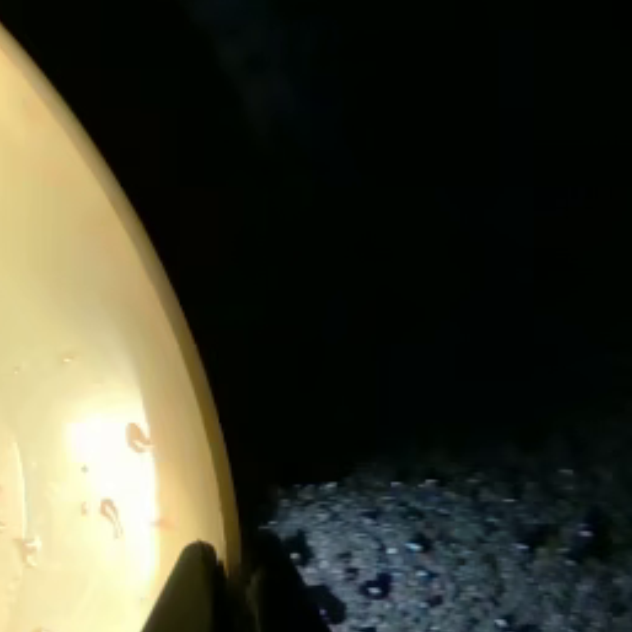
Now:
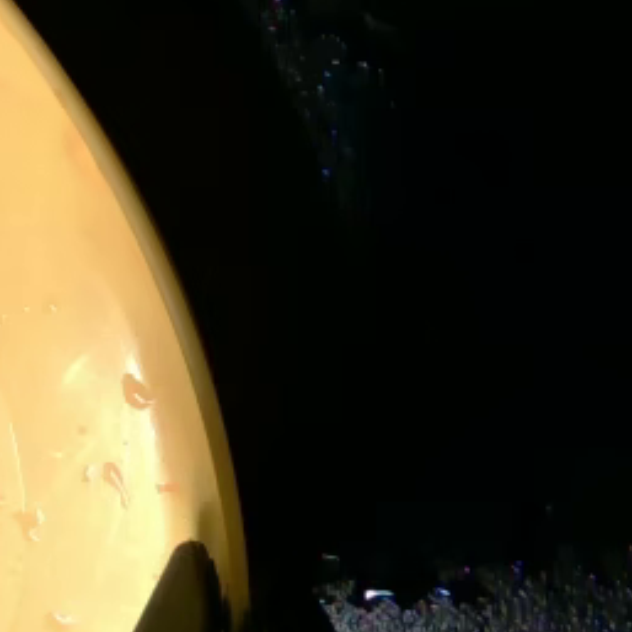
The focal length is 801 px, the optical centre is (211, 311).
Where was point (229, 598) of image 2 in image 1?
on the gripper
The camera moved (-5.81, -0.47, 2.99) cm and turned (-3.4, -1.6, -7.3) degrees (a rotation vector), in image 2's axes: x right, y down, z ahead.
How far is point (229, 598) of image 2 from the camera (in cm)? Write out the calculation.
Match in image 1: it moves with the camera, so can't triangulate
Depth by eye: about 8.9 cm
